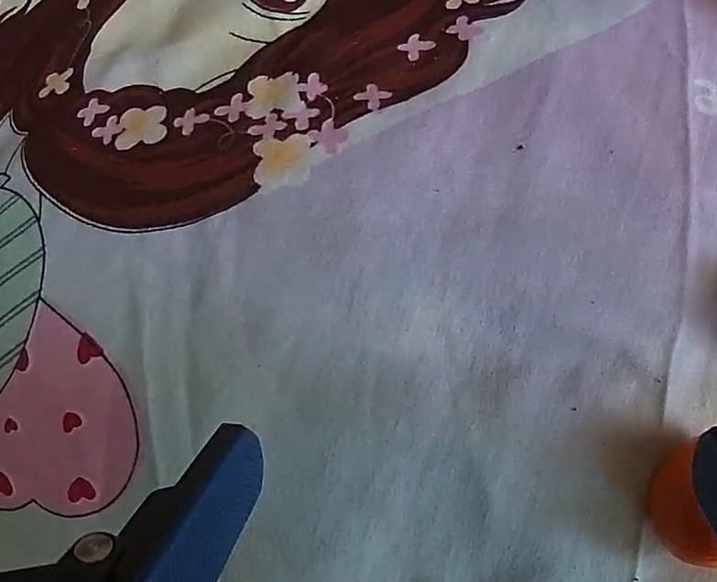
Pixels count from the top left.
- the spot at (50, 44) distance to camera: 16.6 centimeters
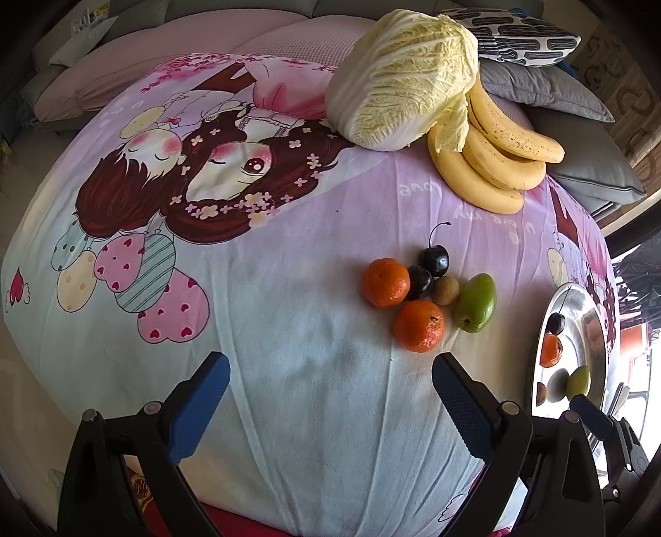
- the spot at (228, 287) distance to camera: 18.6 centimeters
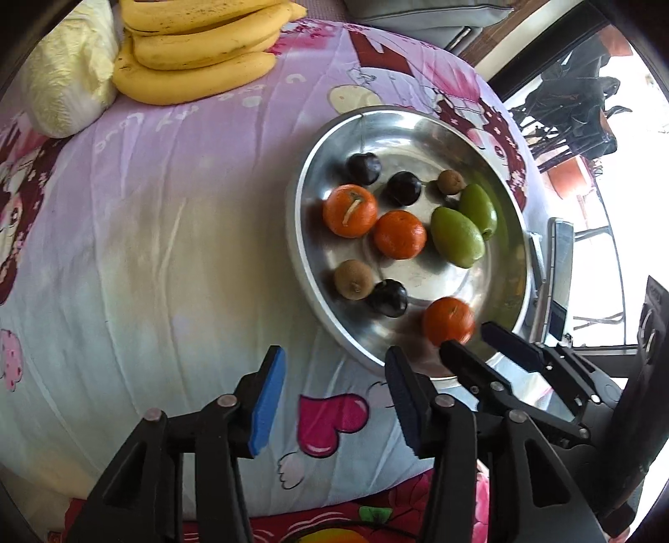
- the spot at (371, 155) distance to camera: 18.1 centimeters
